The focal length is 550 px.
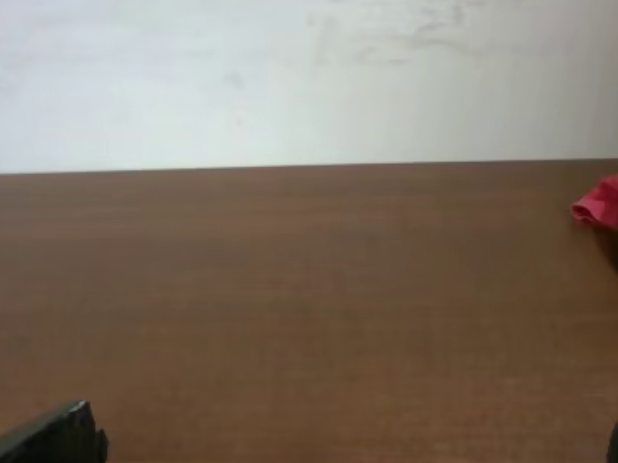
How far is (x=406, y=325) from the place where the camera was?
1.238ft

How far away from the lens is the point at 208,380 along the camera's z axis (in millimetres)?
344

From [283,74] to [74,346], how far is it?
0.337 m

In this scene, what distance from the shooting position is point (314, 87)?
0.584 meters

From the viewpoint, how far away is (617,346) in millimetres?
346

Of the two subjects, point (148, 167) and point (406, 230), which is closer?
point (406, 230)

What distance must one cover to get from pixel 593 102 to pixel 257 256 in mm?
411

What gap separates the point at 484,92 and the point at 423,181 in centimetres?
11.9

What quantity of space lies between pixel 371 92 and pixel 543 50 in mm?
186

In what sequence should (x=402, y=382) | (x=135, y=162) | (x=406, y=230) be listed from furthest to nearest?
(x=135, y=162), (x=406, y=230), (x=402, y=382)

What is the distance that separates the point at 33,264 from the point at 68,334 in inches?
4.42

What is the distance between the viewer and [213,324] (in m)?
0.392

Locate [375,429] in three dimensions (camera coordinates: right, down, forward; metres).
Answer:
(0.037, 0.109, 0.303)

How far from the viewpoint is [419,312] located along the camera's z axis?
0.390 meters

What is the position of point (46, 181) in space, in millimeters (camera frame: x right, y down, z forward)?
(-281, -54, 617)

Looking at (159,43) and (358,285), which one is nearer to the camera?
(358,285)

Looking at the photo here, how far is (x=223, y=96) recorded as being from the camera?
0.592 meters

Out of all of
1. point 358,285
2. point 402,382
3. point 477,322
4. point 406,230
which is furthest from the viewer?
point 406,230

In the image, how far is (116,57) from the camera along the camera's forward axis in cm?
57.4

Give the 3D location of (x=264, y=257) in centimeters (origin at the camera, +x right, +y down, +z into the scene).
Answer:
(-3.6, 2.2, 46.5)

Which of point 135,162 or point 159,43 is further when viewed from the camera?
point 135,162

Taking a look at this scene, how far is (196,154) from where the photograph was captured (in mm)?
625

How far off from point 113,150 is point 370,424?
1.474 ft
